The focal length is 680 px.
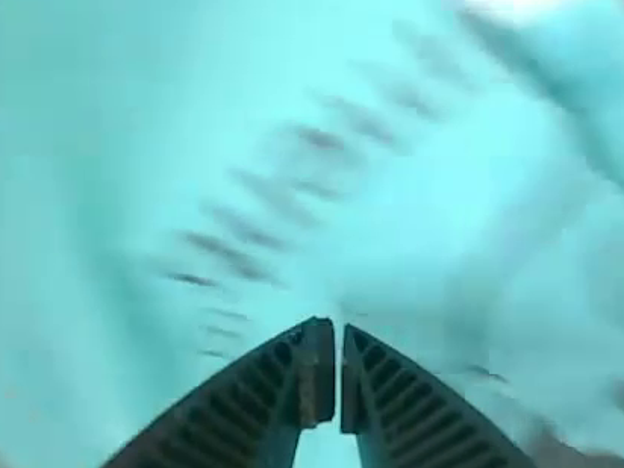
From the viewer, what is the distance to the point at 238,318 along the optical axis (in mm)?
156

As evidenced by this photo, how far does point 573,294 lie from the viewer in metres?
0.153

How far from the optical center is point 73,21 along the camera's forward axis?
14.0cm

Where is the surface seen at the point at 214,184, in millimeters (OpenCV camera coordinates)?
(-21, -11, 149)

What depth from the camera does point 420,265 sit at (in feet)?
0.500

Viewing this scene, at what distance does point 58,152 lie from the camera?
149mm

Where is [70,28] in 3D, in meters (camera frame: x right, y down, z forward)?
(-0.047, -0.041, 0.141)

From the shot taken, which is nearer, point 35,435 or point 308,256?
point 308,256

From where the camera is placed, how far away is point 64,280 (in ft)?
0.523

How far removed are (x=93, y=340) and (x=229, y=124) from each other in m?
0.060

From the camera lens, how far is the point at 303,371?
11.8 centimetres

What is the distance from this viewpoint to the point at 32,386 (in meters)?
0.169

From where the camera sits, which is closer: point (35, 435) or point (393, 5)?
point (393, 5)

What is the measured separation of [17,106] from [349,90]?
0.068 meters

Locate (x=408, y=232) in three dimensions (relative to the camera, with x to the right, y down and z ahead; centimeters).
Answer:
(2.1, 0.0, 15.0)

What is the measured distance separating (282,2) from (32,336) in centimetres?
9.5

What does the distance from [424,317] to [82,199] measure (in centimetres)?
7.9

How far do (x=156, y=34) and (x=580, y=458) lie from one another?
5.53 inches

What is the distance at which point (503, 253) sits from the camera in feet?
0.493
